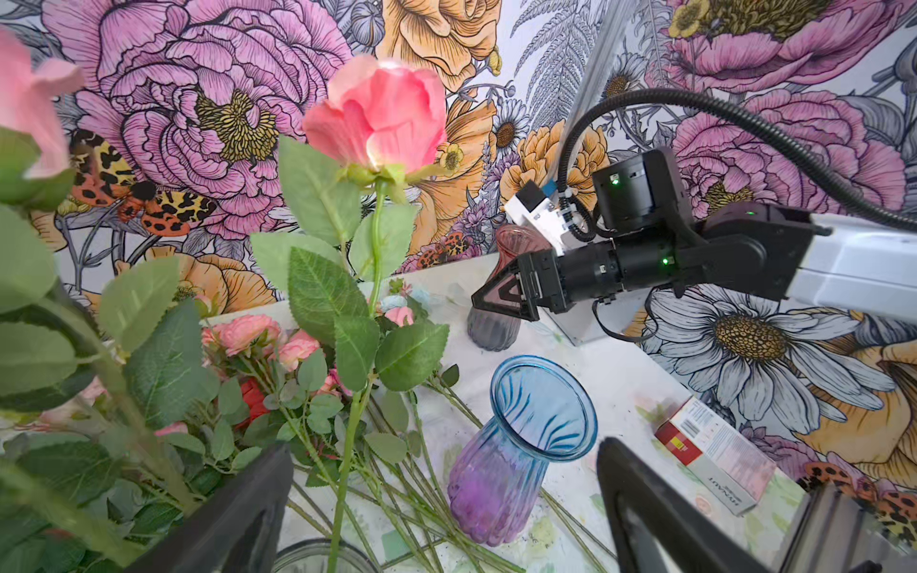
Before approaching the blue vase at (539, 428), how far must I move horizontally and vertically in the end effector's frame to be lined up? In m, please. right 0.097 and down 0.202
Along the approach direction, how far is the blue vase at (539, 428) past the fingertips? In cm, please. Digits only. 17.6
